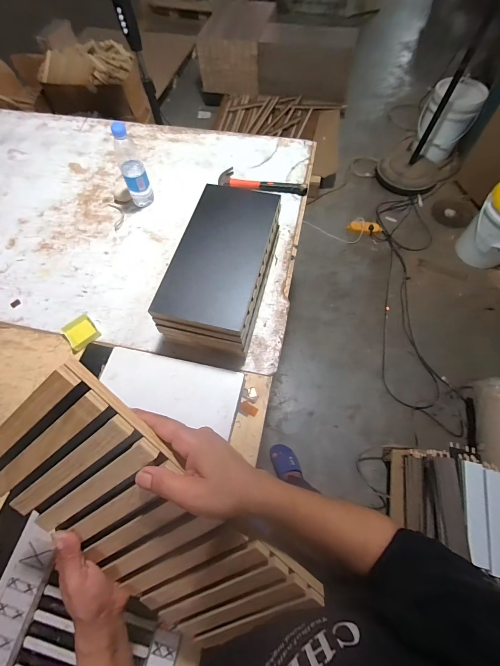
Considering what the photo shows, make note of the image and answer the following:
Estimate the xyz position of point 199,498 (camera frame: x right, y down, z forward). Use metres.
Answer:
(-0.043, 0.143, 0.249)

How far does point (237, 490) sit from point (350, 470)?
1165mm

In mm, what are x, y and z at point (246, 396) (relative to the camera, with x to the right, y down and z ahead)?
(-8, 134, 611)

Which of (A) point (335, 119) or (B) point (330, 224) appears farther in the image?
(A) point (335, 119)

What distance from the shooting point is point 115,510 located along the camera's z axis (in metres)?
0.288

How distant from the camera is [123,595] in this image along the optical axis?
327mm

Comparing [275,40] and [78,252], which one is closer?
[78,252]

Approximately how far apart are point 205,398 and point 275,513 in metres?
0.354

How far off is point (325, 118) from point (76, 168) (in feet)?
5.841

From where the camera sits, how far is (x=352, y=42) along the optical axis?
1.818 metres

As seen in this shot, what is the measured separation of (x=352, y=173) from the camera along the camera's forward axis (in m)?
1.914

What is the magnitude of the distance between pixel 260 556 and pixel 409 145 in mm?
2473

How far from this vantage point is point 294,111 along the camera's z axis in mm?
1997

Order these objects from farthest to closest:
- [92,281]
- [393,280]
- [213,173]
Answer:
[393,280], [213,173], [92,281]

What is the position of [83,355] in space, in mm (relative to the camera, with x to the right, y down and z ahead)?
(-379, 51, 657)

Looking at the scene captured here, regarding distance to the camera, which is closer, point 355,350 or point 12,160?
point 12,160

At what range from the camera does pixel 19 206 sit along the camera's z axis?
2.837ft

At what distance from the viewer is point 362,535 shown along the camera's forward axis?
0.296 m

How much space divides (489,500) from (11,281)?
1488 mm

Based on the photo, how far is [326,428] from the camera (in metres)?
1.294

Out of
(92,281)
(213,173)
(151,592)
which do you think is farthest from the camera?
(213,173)

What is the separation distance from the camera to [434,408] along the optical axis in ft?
4.342

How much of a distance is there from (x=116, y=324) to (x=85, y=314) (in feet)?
0.266
